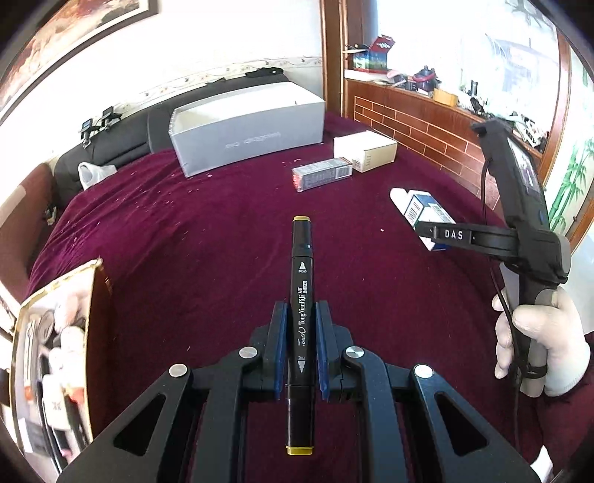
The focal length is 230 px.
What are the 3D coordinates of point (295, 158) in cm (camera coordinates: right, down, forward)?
(-0.5, -17.5, 39.9)

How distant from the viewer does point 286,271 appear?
227 millimetres

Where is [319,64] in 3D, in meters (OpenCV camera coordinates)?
(0.167, -1.482, 1.344)

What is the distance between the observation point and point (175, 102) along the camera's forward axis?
3.321 feet

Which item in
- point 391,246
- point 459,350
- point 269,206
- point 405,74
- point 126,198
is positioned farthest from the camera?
point 405,74

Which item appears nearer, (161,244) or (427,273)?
(427,273)

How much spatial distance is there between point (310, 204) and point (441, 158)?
2.695ft

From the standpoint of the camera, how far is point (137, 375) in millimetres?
149

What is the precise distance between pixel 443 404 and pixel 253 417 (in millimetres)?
138

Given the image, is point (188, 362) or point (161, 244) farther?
point (161, 244)

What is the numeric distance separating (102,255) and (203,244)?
0.191m

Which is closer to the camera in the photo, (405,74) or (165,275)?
(165,275)

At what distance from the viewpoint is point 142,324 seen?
18.6 cm

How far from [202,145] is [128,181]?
0.244m

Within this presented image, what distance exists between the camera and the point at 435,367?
0.148 metres

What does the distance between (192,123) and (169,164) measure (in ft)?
0.364

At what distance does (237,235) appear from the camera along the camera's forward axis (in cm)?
26.7

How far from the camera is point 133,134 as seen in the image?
95.1 centimetres

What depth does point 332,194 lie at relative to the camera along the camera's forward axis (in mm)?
314

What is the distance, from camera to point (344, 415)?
13.3cm

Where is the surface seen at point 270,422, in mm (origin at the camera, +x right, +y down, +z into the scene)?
(-20, 124, 132)

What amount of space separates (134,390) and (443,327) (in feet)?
0.952

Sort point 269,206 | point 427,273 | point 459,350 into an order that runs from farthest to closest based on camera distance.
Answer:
point 269,206
point 427,273
point 459,350
